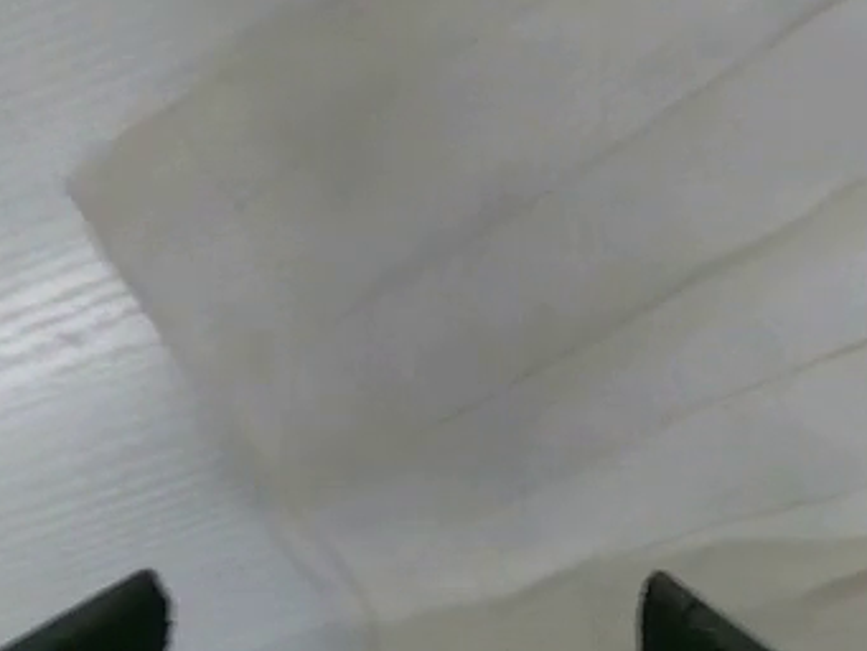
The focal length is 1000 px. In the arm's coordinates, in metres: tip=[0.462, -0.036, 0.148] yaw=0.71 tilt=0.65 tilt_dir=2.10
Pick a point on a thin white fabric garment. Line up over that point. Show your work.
Thin white fabric garment: pixel (756, 225)
Where the gripper would land: (352, 417)
Error right in the picture ~ 0.112 m
Error up in the picture ~ 0.052 m
Picture right, in the arm's axes = (cos(yaw), sin(yaw)) = (cos(0.71), sin(0.71)) = (0.758, 0.652)
Picture up, in the arm's axes = (-sin(yaw), cos(yaw)) = (-0.652, 0.758)
Move = error right * picture right + error up * picture up = 0.112 * (0.758, 0.652) + 0.052 * (-0.652, 0.758) = (0.051, 0.112) m
New position = tip + move = (0.462, -0.036) + (0.051, 0.112) = (0.513, 0.076) m
Distance to move = sqrt(0.051**2 + 0.112**2) = 0.123 m
Already lined up (within 0.02 m)? 0.123 >= 0.02, so no
